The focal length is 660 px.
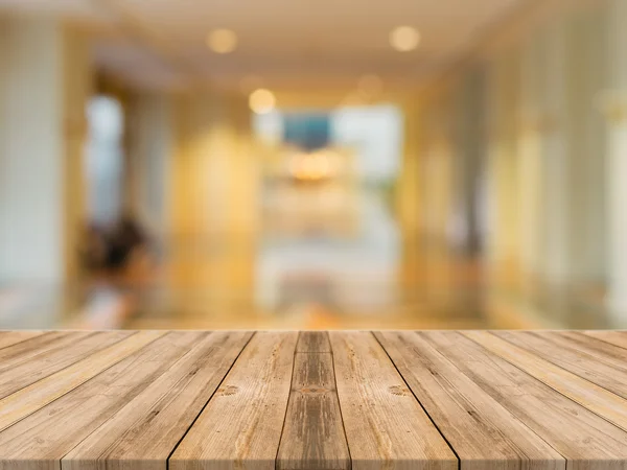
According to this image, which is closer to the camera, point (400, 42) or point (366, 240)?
point (400, 42)

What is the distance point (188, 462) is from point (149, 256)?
10.1 metres

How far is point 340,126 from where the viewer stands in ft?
101

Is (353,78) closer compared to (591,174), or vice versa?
(591,174)

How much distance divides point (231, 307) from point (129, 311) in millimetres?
914

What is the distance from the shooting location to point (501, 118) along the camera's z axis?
11094 mm

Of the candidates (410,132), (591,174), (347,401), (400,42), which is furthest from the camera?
(410,132)

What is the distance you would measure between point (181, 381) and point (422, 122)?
16.3 metres

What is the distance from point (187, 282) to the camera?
794cm

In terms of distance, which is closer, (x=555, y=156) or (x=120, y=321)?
(x=120, y=321)

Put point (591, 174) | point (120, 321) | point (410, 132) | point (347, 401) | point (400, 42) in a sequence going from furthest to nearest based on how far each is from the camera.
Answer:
point (410, 132) > point (400, 42) > point (591, 174) > point (120, 321) > point (347, 401)

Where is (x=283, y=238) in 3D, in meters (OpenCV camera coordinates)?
(-0.67, 0.08, 15.00)

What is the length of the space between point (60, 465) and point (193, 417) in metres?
0.26

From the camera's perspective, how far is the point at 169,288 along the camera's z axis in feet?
24.3

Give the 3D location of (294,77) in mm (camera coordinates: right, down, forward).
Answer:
(-386, -3138, 13250)

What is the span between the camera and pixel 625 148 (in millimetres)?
6352

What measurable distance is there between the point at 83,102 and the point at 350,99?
29.7ft

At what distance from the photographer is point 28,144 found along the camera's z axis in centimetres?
851

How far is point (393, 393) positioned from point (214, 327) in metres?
3.91

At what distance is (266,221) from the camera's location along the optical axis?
21.1m

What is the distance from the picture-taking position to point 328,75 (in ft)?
42.8

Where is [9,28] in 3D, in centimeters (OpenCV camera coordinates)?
(-381, -259, 834)

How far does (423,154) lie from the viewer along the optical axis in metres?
17.1
